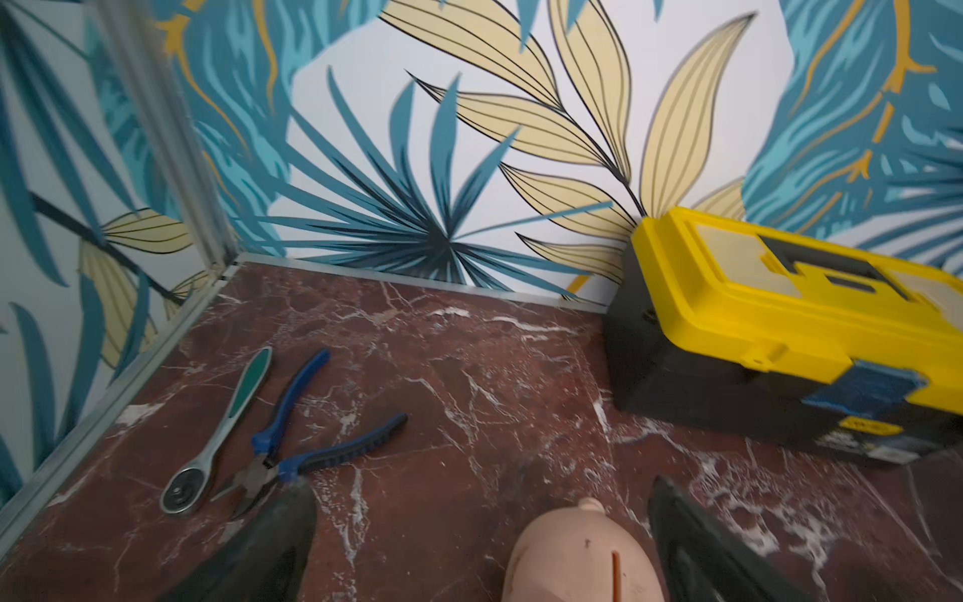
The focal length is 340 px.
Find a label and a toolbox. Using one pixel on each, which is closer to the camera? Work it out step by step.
Label: pixel (854, 423), depth: about 34.1 cm
Toolbox: pixel (787, 339), depth: about 27.8 cm
Comparison: 27.8 < 34.1
Answer: toolbox
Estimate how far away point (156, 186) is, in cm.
38.5
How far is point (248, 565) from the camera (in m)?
0.07
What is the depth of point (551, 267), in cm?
50.2
